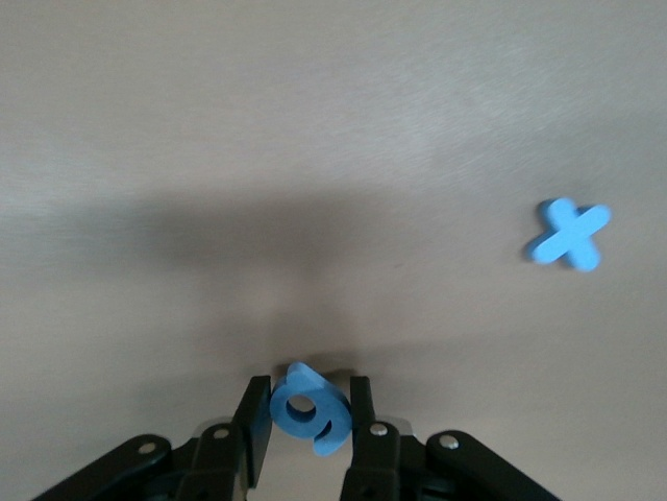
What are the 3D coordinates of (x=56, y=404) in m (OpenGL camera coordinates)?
(-0.114, -0.062, -0.163)

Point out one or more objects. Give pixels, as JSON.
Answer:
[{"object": "blue letter", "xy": [312, 407]}]

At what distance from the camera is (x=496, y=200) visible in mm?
150

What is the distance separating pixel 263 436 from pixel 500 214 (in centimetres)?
11.8

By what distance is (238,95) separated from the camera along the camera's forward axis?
144mm

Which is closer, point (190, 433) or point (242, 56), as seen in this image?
point (242, 56)

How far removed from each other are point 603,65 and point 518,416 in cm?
13.8

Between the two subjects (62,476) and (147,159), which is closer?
(147,159)

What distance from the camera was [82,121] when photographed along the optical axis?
14.5 cm

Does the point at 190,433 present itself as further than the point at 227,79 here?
Yes

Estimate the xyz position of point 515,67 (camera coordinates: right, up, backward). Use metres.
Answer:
(0.064, 0.066, -0.142)

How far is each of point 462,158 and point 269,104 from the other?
0.238 ft

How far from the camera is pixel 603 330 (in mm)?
159

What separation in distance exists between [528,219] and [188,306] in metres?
0.135

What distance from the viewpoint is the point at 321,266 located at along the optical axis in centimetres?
15.4

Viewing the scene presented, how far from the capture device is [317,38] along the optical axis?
14.0cm

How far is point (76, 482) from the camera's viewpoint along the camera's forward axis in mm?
96

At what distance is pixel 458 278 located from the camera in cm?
15.5
